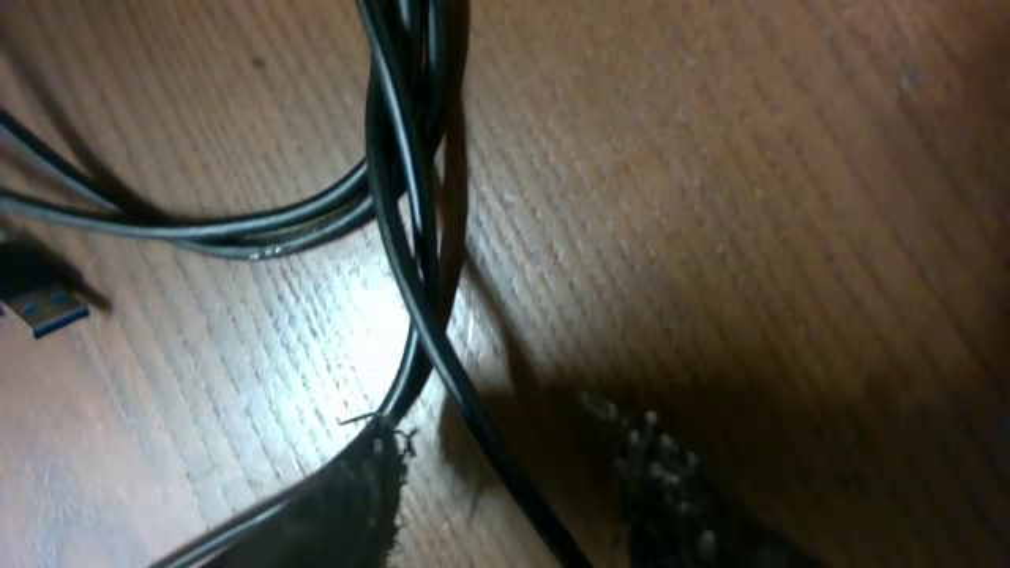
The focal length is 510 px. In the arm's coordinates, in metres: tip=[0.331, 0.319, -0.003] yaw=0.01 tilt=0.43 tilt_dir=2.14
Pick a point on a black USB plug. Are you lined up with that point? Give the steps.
Black USB plug: at (43, 305)
Spot straight below the gripper: (499, 469)
Error right in the image ≈ -0.116 m
Error up in the image ≈ 0.026 m
Image right, in the arm's axes = (cos(yaw), sin(yaw)) = (cos(0.01), sin(0.01)) = (1.000, 0.010)
Image up, in the arm's axes = (-sin(yaw), cos(yaw)) = (-0.010, 1.000)
Move = error right × image right + error up × image up = -0.116 × (1.000, 0.010) + 0.026 × (-0.010, 1.000) = (-0.116, 0.025) m
New position = tip + move = (0.331, 0.319) + (-0.116, 0.025) = (0.215, 0.344) m
Distance to move = √((-0.116)² + 0.025²) = 0.119 m
Lined up (within 0.02 m)? 0.119 ≥ 0.02, so no
